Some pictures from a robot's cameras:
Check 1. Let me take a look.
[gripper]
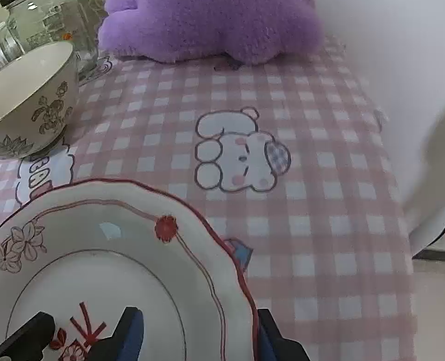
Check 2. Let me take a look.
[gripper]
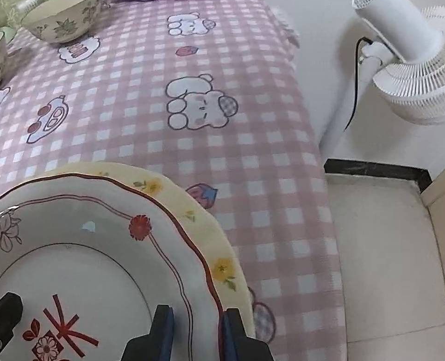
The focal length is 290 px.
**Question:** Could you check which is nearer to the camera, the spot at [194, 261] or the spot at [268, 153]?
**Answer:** The spot at [194, 261].

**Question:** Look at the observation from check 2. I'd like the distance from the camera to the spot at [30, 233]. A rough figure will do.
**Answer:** ~129 mm.

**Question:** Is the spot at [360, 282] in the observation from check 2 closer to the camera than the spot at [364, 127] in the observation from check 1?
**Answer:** No.

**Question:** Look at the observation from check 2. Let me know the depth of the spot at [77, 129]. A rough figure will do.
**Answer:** ~244 mm.

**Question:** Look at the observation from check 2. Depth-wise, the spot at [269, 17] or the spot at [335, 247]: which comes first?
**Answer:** The spot at [335, 247].

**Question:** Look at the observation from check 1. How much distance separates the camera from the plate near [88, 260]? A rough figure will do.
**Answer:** ~141 mm.

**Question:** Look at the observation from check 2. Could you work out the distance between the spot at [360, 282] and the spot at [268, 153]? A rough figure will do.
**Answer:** ~867 mm.

